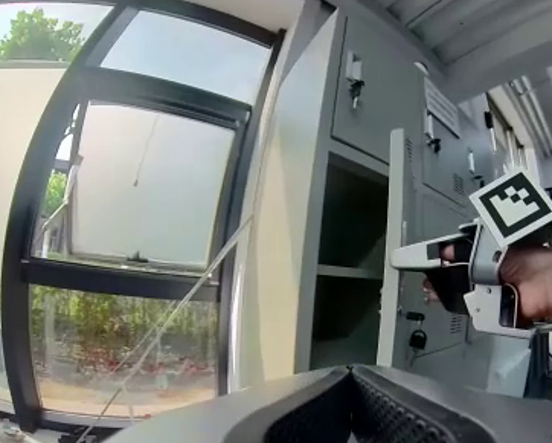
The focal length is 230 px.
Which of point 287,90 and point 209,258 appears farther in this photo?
point 209,258

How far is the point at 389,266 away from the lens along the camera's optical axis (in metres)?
0.27

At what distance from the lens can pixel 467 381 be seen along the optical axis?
488 millimetres

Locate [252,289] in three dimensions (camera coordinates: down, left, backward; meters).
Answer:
(0.183, 0.069, -0.623)

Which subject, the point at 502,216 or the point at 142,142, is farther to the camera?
the point at 142,142

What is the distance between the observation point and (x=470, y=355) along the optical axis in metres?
0.51

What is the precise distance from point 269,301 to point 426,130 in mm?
630

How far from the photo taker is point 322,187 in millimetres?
403

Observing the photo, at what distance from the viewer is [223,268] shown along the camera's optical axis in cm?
99.4

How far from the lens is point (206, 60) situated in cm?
119.7

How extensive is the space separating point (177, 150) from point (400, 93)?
951mm

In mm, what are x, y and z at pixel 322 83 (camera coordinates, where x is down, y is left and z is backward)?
(-293, -83, -454)

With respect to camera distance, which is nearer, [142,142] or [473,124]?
[473,124]

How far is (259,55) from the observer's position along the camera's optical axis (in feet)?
4.33

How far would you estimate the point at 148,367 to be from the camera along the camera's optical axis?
91.6cm

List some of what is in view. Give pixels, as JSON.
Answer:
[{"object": "open door", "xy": [397, 194]}]

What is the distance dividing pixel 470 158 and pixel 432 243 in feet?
2.48

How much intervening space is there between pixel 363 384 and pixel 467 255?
0.636 feet
